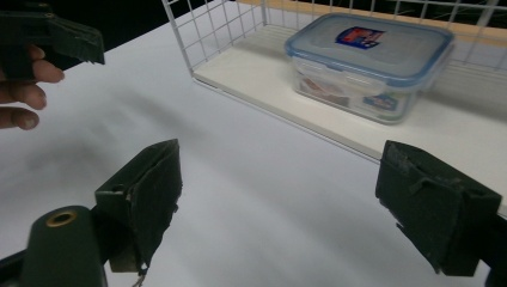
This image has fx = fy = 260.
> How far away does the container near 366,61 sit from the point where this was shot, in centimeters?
20 centimeters.
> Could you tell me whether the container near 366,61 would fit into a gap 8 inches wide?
Yes.
